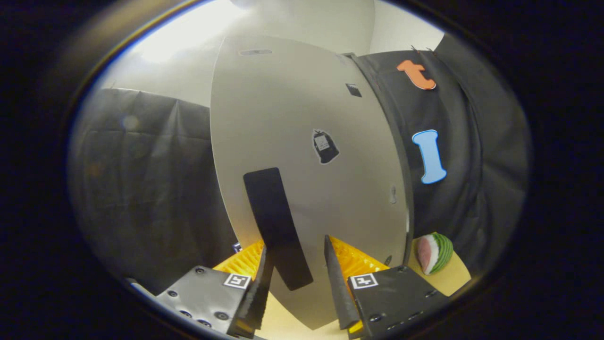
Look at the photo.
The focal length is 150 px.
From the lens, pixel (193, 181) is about 578 mm away.
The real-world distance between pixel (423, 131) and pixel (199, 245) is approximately 1244 mm.
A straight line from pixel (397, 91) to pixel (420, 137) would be 308 mm long.
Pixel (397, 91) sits 600 mm from the camera.
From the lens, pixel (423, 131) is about 584 mm away.
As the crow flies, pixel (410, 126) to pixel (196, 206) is 1124 mm.
